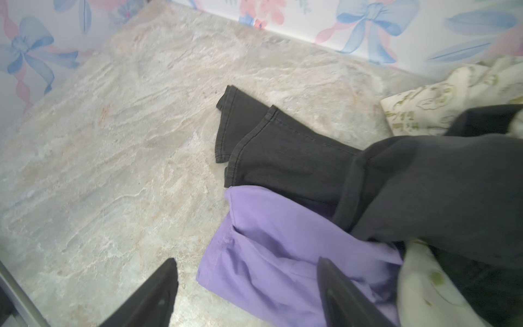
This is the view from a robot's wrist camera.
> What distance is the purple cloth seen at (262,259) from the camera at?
around 0.245 metres
